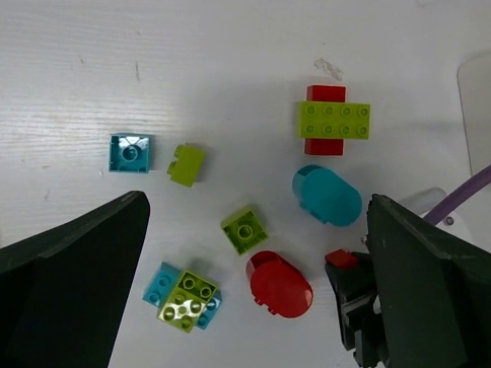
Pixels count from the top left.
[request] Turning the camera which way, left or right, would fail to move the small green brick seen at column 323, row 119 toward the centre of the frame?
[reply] left
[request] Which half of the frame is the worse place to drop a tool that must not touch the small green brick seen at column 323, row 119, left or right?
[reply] right
